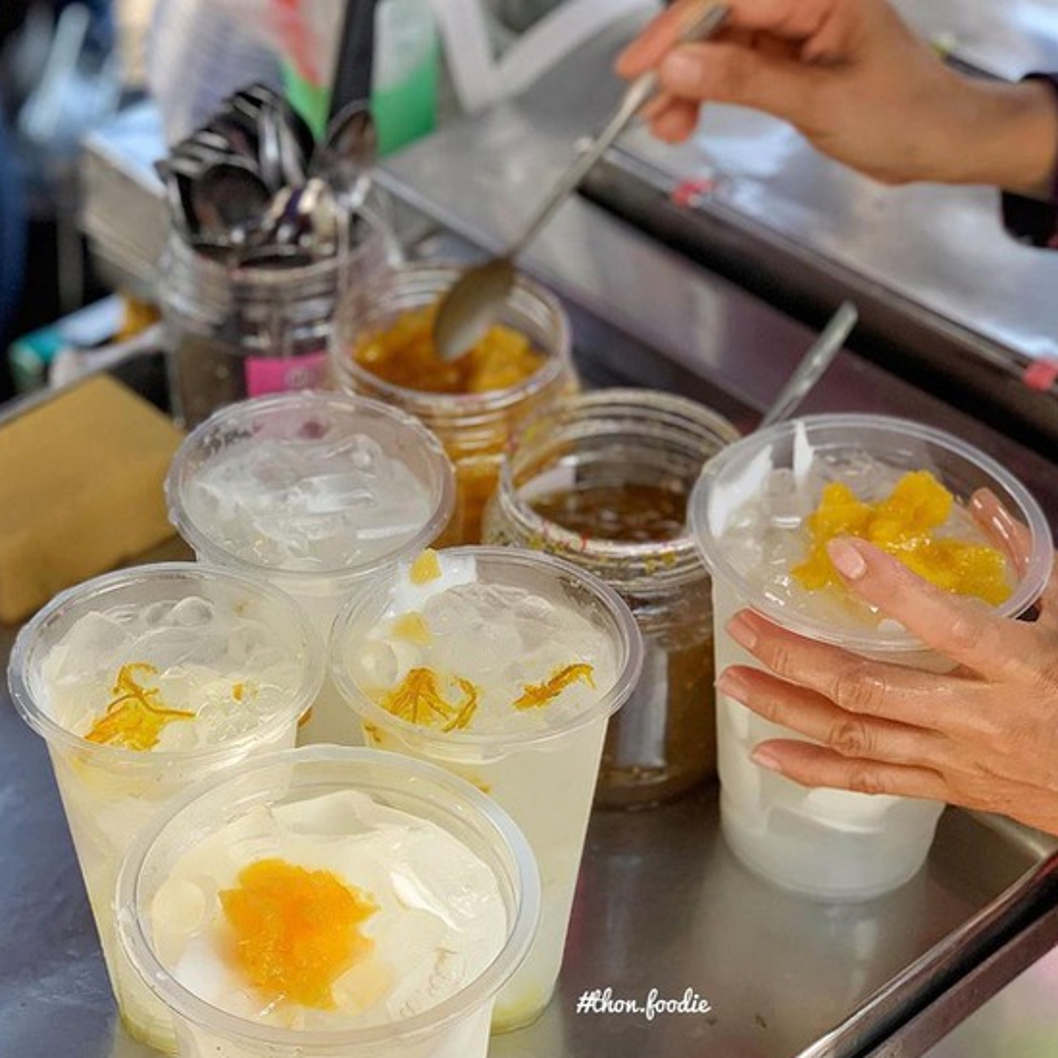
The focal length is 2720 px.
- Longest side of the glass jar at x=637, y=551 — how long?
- Estimated 11.6 centimeters.
